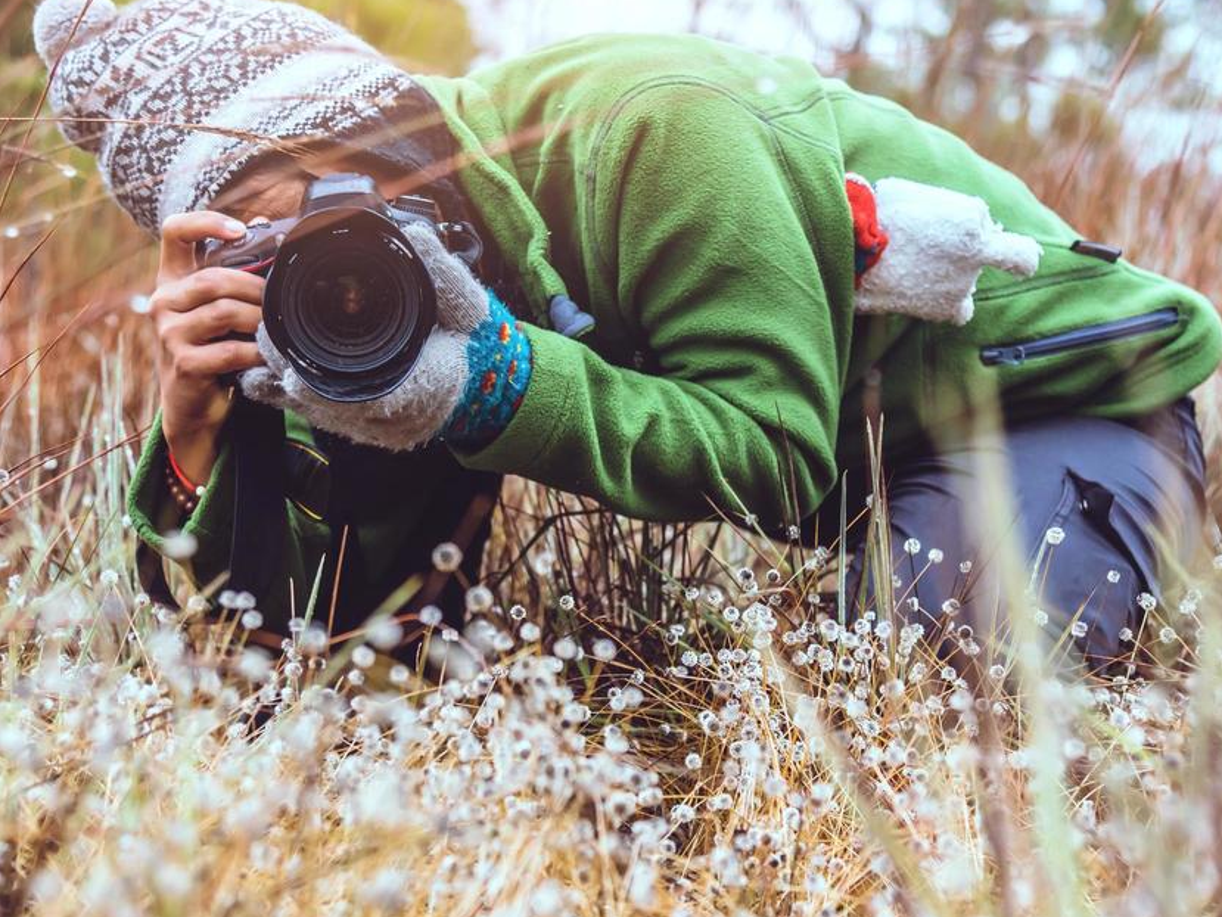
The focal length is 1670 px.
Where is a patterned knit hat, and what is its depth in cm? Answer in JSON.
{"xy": [201, 86], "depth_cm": 118.7}
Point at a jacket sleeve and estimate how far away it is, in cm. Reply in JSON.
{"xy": [696, 328], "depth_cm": 124.6}
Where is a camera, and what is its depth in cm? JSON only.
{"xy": [345, 283], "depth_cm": 112.5}
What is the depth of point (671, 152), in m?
1.239
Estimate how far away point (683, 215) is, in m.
1.228
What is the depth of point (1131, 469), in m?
1.379
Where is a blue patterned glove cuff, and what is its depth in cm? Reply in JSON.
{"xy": [491, 378], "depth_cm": 115.1}
